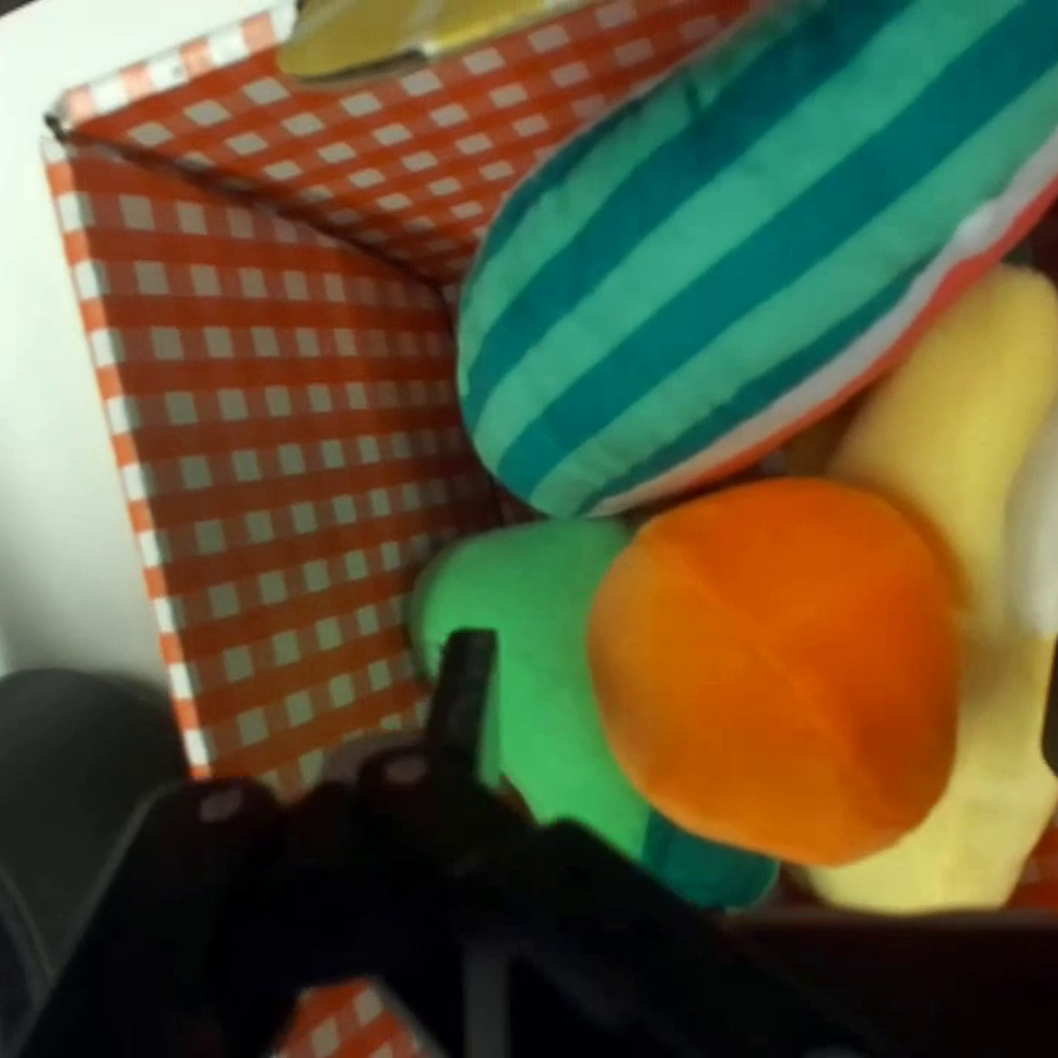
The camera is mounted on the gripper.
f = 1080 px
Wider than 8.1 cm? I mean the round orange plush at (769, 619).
no

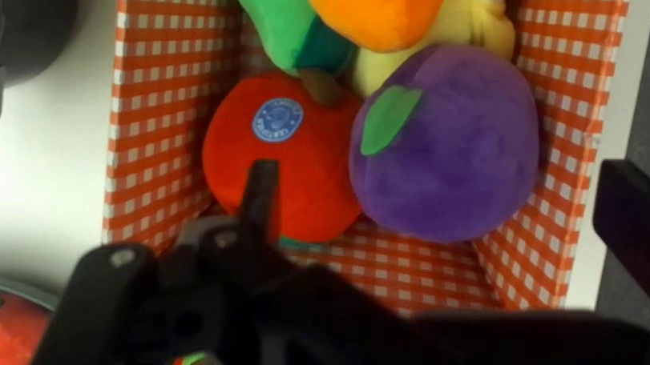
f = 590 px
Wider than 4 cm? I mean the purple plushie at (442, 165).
yes

